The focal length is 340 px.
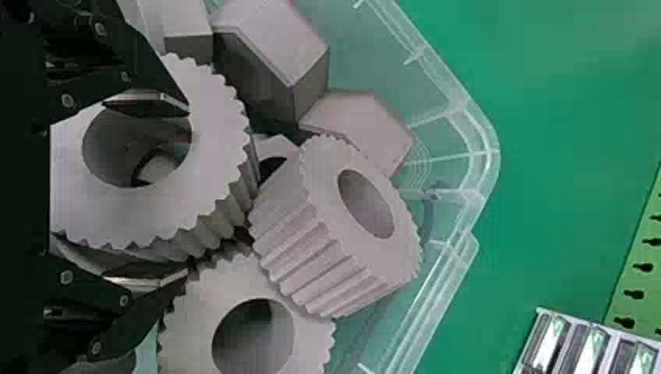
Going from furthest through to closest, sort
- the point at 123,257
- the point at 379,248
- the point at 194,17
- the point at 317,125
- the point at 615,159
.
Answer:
1. the point at 615,159
2. the point at 317,125
3. the point at 194,17
4. the point at 379,248
5. the point at 123,257

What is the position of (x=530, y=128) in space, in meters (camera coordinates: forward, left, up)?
(0.479, -0.285, 0.088)

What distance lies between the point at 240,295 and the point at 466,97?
194mm

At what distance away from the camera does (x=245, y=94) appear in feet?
0.900

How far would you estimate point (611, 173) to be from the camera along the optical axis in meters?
0.558

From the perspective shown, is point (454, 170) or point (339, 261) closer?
point (339, 261)

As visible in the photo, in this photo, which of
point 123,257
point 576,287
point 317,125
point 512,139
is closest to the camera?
point 123,257

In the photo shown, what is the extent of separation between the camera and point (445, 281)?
0.220 m

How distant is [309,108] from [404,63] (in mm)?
86

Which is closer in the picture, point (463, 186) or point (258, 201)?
point (258, 201)

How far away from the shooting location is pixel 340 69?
0.880ft

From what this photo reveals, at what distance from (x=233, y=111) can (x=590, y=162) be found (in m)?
0.592

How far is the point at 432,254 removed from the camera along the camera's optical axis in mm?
220

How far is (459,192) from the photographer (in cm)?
24.2

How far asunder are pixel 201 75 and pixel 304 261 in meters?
0.109

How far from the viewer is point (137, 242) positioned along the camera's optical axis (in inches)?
5.87

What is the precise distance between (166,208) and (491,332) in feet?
1.408

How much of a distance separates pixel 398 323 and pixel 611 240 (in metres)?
0.545

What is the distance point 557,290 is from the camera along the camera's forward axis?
1.594 feet

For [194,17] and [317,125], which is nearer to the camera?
[194,17]

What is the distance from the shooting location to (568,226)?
1.651ft

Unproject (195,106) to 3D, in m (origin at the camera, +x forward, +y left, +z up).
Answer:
(0.163, 0.066, 0.041)

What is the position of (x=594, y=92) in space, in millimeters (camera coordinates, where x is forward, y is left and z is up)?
(550, -434, 161)
